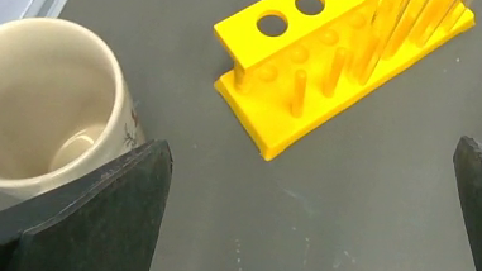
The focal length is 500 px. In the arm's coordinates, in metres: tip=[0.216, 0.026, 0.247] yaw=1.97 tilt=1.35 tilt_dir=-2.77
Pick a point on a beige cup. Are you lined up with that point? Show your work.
Beige cup: at (29, 105)
Spot straight below the gripper: (272, 264)
Gap right in the picture ~ -0.159 m
Gap up in the picture ~ 0.079 m
Picture right, in the arm's axes = (cos(yaw), sin(yaw)) = (cos(1.97), sin(1.97)) = (-0.389, 0.921)
Picture up, in the arm's axes = (-sin(yaw), cos(yaw)) = (-0.921, -0.389)
Move = gap right * picture right + gap up * picture up = -0.159 * (-0.389, 0.921) + 0.079 * (-0.921, -0.389) = (-0.011, -0.177) m
Goal = tip + move = (0.216, 0.026) + (-0.011, -0.177) = (0.205, -0.151) m
Distance to move = sqrt((-0.011)**2 + (-0.177)**2) = 0.177 m
Lined up (within 0.02 m)? 0.177 >= 0.02, so no
